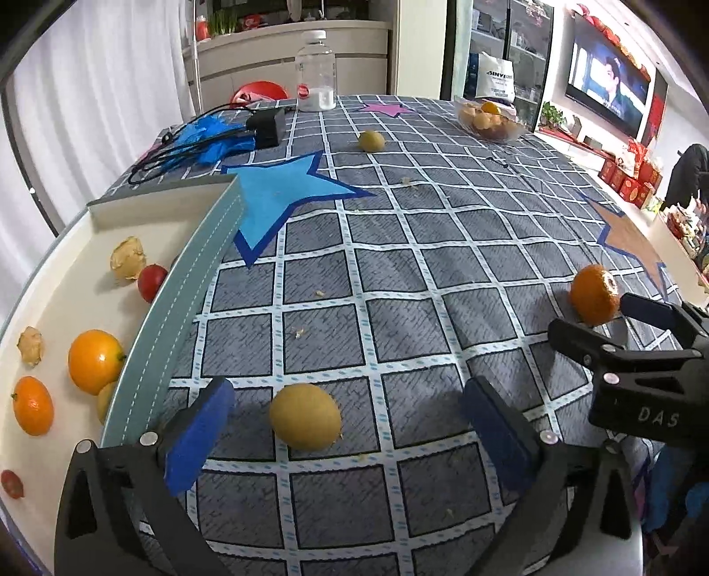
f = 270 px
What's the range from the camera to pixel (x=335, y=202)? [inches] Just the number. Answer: 8
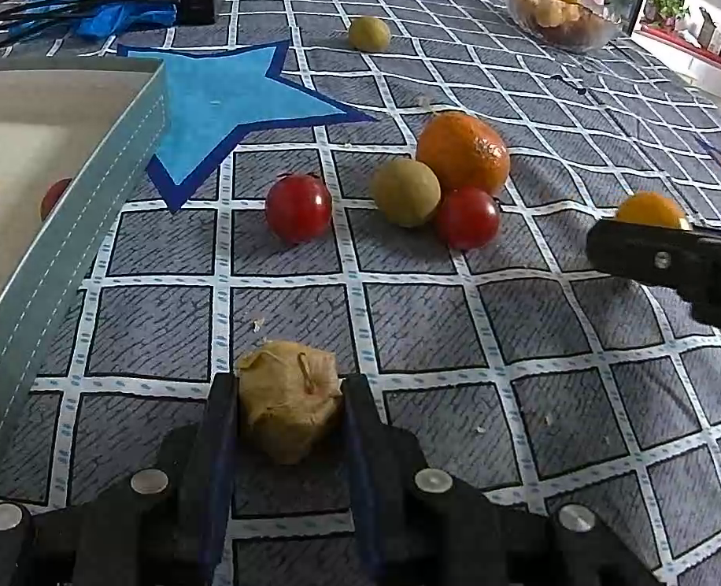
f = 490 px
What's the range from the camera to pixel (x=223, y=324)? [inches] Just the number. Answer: 6
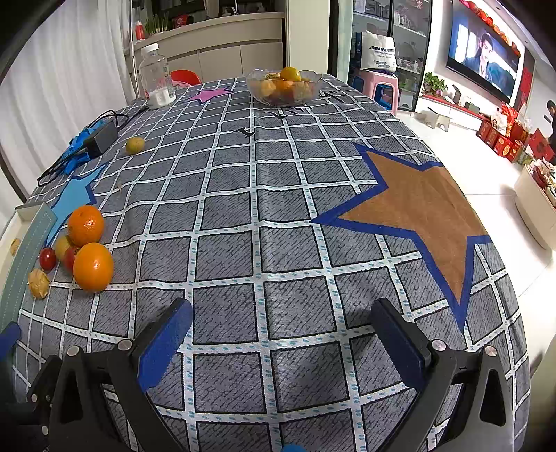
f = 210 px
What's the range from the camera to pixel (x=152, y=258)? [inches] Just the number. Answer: 5
